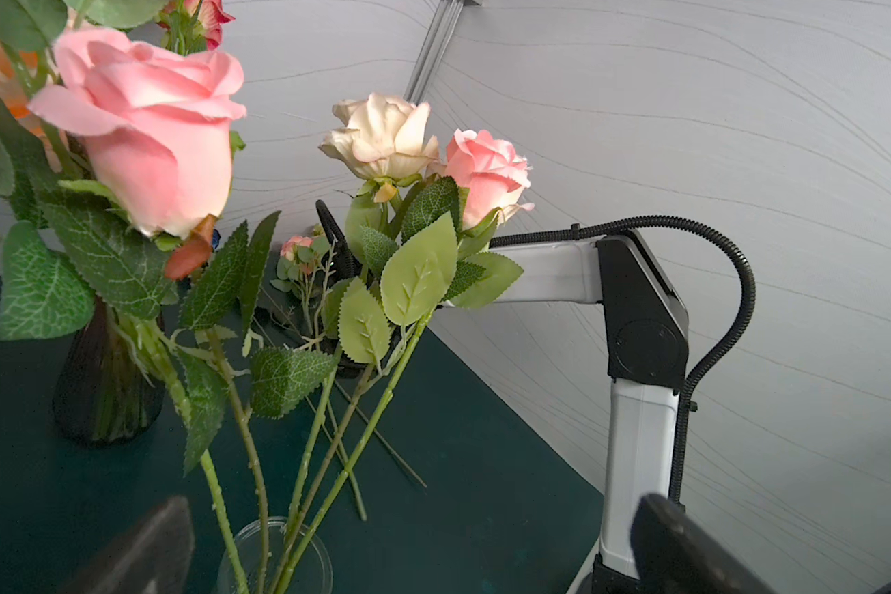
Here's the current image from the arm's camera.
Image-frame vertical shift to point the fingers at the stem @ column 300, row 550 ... down
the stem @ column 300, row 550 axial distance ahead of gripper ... 121 mm
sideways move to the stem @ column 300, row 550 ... left by 65 mm
